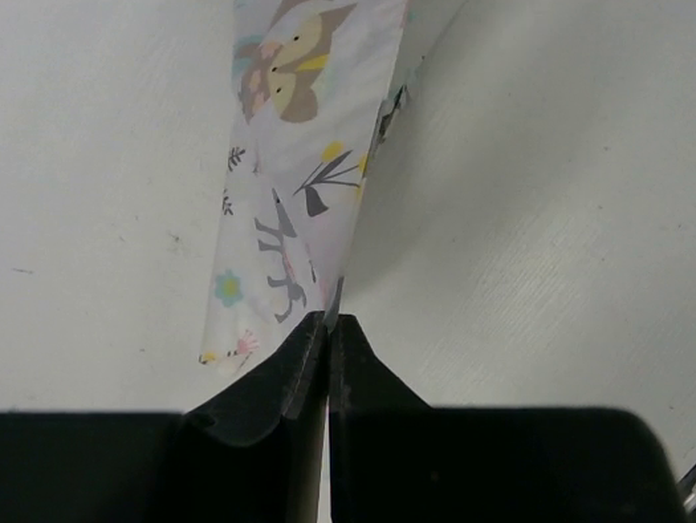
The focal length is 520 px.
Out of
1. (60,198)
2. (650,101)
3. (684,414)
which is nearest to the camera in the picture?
(650,101)

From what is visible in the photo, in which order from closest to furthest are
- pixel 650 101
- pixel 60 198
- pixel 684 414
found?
pixel 650 101 → pixel 684 414 → pixel 60 198

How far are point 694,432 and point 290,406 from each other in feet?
1.325

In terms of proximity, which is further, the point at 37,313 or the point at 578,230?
the point at 37,313

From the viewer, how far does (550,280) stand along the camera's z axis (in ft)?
1.203

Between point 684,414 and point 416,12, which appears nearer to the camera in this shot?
point 416,12

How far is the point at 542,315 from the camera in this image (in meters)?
0.371

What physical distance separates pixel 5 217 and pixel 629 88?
1.539 feet

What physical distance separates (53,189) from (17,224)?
44 mm

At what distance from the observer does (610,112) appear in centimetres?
34.4

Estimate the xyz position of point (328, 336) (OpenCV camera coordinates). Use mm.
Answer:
(-5, 18, 123)

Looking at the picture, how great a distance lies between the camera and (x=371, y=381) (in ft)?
0.306

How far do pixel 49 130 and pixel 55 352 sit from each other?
0.177m

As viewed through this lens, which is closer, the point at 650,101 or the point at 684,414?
the point at 650,101

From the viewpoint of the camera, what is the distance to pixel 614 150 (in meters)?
0.348

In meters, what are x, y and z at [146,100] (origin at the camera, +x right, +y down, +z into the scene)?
(-0.147, -0.118, 0.379)

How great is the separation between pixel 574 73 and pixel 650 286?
0.156 m

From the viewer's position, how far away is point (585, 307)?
367 millimetres

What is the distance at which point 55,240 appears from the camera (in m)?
0.406

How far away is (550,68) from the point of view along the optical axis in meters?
0.344

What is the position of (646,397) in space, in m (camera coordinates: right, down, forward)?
(0.218, 0.099, 0.372)

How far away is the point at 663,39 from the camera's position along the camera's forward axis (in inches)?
13.13

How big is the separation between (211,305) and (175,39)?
0.641 ft
